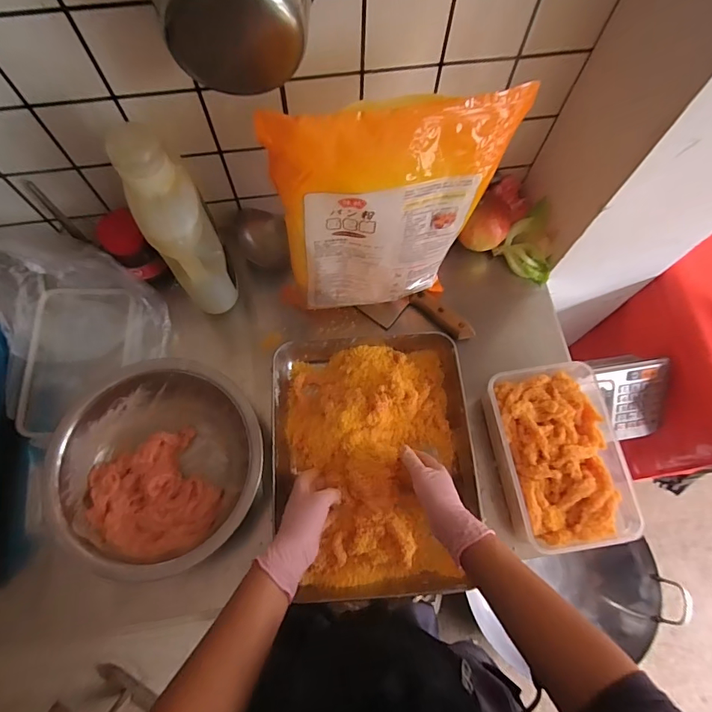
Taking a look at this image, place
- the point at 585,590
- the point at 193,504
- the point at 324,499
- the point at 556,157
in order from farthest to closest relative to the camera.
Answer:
the point at 585,590 > the point at 556,157 > the point at 193,504 > the point at 324,499

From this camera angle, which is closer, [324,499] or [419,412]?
[324,499]

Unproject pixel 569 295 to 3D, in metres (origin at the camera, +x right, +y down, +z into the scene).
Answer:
(0.452, -0.128, 0.950)

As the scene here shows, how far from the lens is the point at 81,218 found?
27.97 inches

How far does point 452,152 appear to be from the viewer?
48.5 centimetres

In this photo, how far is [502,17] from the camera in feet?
1.71

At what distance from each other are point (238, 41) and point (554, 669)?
2.132ft

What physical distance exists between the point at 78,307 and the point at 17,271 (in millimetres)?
97

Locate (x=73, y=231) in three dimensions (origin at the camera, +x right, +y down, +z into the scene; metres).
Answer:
(-0.449, -0.198, 0.713)

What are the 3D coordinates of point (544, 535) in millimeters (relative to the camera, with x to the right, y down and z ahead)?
(247, 235, 589)

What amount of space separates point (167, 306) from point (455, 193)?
48.3 cm

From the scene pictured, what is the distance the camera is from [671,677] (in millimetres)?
1262

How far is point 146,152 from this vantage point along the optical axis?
19.52 inches

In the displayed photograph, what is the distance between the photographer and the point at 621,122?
1.839 feet

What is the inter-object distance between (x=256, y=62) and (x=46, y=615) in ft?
6.14

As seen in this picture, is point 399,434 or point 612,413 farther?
point 612,413

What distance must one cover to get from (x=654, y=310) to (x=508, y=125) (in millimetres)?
607

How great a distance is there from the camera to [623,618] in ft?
3.40

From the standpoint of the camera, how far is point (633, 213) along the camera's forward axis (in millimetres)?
757

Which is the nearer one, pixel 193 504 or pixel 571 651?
pixel 571 651

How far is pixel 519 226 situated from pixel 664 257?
291mm

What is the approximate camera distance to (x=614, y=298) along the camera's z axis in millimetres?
995

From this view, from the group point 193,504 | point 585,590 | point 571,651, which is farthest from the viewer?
point 585,590
